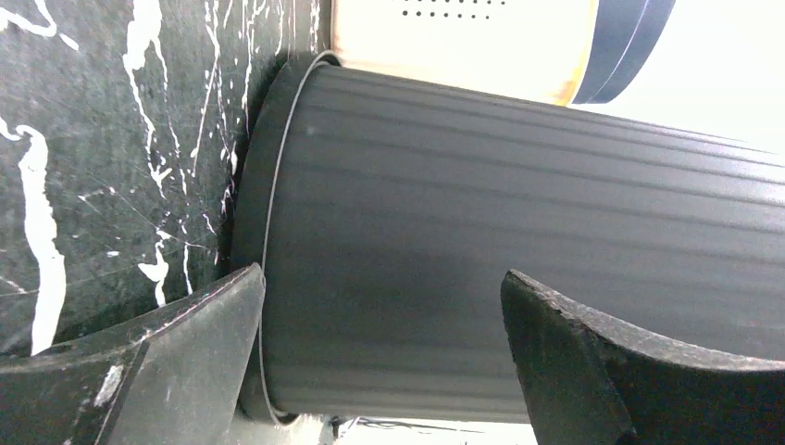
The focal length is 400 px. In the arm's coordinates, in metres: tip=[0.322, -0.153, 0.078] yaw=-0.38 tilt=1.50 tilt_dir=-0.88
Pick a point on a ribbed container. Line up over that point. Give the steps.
Ribbed container: pixel (448, 185)
Spot straight below the gripper: (206, 262)
Gap right in the picture ~ 0.044 m
Gap up in the picture ~ -0.018 m (as if seen from straight overhead; perspective puts the point's pixel above the landing spot)
Picture right, in the arm's axes = (cos(yaw), sin(yaw)) = (cos(-0.38), sin(-0.38)) = (0.929, -0.371)
Picture up, in the arm's axes = (-sin(yaw), cos(yaw)) = (0.371, 0.929)
Move = gap right * picture right + gap up * picture up = 0.044 * (0.929, -0.371) + (-0.018) * (0.371, 0.929) = (0.034, -0.033) m
New position = tip + move = (0.322, -0.153) + (0.034, -0.033) = (0.356, -0.186) m
Length of the move = sqrt(0.034**2 + (-0.033)**2) = 0.047 m
Already lined up (within 0.02 m)? 0.047 >= 0.02, so no
